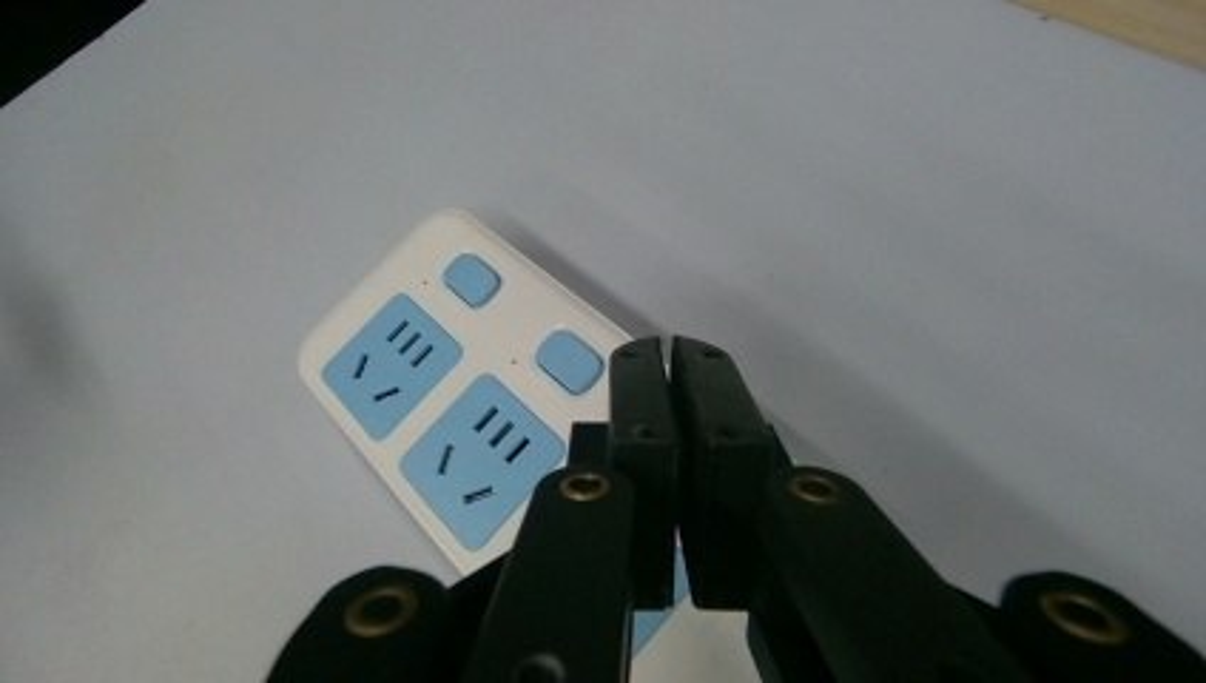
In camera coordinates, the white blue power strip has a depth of 0.166 metres.
